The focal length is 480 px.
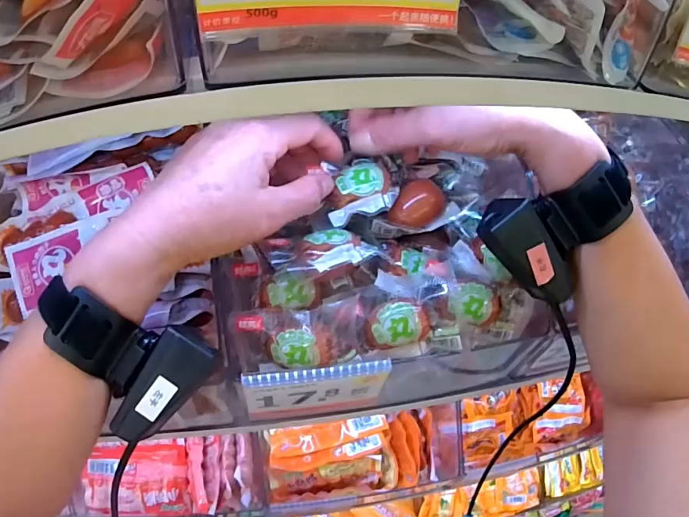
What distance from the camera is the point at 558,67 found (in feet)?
0.635

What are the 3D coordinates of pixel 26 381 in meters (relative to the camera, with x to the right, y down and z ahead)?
(-0.158, 0.061, 0.198)

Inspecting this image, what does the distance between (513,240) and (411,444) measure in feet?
1.128

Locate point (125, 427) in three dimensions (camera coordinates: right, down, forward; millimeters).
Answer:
(-116, 91, 228)

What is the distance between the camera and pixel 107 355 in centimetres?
22.2

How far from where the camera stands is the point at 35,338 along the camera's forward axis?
0.206 metres

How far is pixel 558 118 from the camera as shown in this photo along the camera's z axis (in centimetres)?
24.2

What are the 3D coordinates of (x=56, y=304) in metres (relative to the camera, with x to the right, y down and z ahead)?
(-0.145, 0.022, 0.212)

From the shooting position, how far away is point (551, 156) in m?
0.245

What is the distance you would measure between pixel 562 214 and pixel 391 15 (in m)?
0.163

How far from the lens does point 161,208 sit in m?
0.231

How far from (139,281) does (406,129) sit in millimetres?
170

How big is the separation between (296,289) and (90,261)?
0.125m

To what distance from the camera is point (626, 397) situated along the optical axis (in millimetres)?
267

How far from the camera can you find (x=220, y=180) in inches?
9.36

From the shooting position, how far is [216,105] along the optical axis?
0.178 meters
